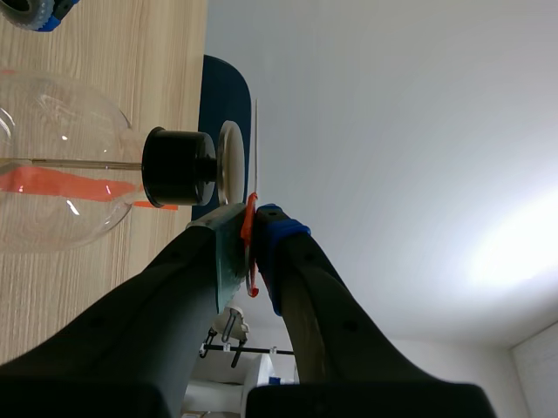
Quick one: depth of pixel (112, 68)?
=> 0.319 metres.
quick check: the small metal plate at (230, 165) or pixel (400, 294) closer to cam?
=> The small metal plate at (230, 165).
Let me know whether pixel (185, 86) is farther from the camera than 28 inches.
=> No.
